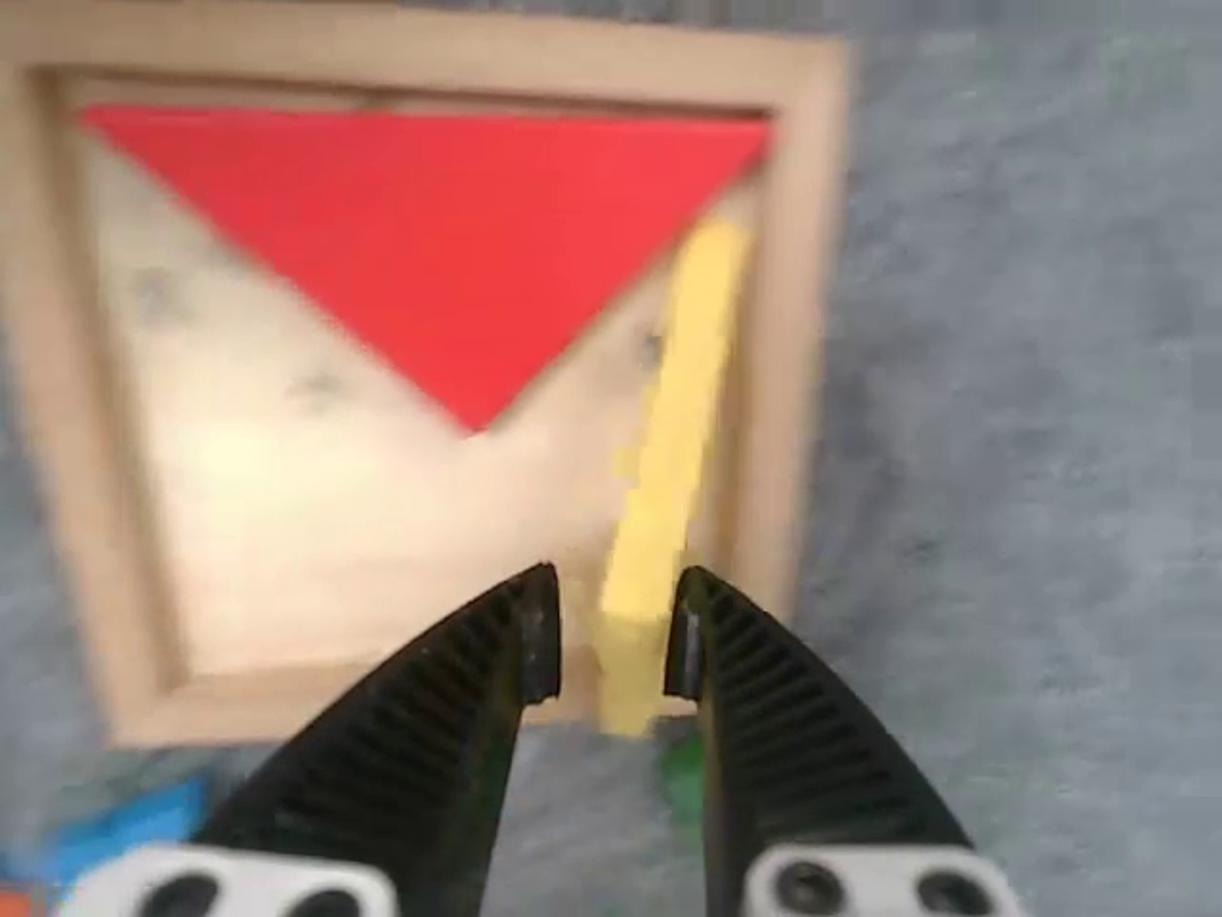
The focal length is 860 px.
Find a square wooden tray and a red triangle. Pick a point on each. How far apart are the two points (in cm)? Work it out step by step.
Square wooden tray: at (806, 287), depth ≈ 16.0 cm
Red triangle: at (442, 220), depth ≈ 14.5 cm
Gap across the image ≈ 6.5 cm
Depth gap = 16.0 - 14.5 = 1.5 cm
Distance = √(gap across the image² + depth gap²) = √(6.5² + 1.5²) = 6.7 cm
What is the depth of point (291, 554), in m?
0.17
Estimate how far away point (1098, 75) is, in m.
0.17
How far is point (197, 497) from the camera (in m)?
0.16
